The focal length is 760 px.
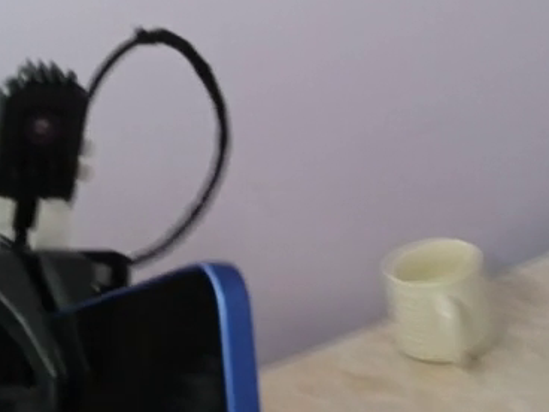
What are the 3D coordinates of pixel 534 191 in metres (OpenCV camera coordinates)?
(0.310, -0.016, 0.875)

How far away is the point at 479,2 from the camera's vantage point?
31.19 inches

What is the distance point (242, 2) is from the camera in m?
0.724

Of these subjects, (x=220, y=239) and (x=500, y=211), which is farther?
(x=500, y=211)

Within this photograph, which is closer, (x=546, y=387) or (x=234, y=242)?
(x=546, y=387)

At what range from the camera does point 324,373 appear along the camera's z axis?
29.34 inches

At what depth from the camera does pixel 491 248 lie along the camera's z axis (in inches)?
34.55

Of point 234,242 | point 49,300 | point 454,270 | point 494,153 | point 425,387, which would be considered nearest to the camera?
point 49,300

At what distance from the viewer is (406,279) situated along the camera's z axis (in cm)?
75.4

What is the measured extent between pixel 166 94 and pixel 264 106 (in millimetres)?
100

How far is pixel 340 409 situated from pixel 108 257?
405mm

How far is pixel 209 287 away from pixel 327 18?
0.632 meters

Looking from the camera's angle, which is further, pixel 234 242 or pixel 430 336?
pixel 234 242

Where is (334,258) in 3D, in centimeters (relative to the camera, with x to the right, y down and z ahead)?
(6.6, 5.8, 82.5)

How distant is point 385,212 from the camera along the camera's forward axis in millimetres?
827

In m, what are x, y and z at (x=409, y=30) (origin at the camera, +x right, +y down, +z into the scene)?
(0.142, -0.184, 0.779)

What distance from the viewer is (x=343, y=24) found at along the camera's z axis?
0.758 meters

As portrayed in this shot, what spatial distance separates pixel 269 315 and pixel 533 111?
381 millimetres

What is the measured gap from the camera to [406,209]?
83.3cm

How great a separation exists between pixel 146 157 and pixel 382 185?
0.255 m

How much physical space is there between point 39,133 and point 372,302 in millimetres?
613

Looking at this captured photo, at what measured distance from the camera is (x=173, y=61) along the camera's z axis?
722 millimetres

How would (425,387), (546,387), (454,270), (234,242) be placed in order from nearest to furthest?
(546,387) < (425,387) < (454,270) < (234,242)
